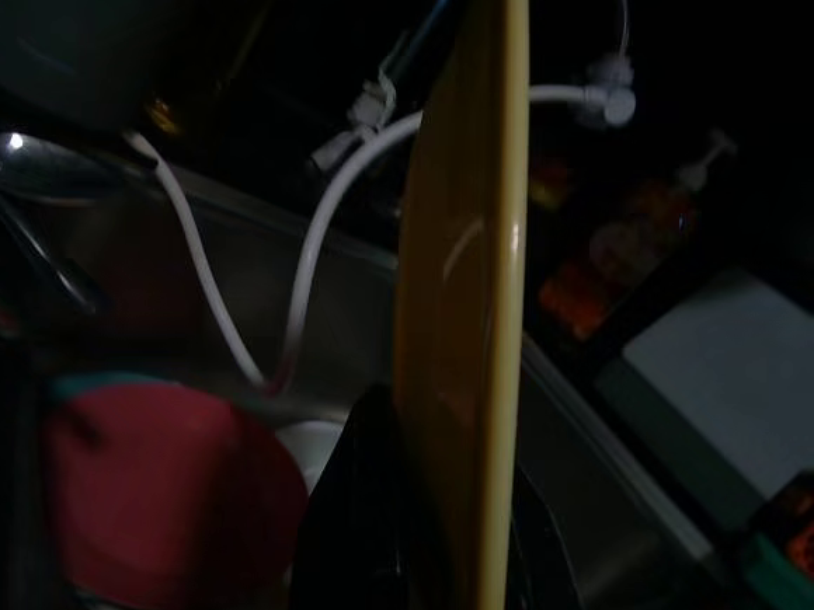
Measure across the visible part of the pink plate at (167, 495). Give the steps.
True size ≈ 19.1 cm
Endpoints: (48, 510), (301, 479)
Size in the image = √((301 − 48)² + (510 − 479)²) = 255 px
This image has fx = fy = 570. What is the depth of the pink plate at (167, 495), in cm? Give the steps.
Depth = focal length × true size / size in the image = 570 × 19.1 / 255 = 42.7 cm
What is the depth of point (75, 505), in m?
0.38
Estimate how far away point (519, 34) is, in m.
0.06
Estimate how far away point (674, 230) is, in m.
0.66
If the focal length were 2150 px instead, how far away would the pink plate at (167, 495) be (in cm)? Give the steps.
Depth = focal length × true size / size in the image = 2150 × 19.1 / 255 = 161.0 cm
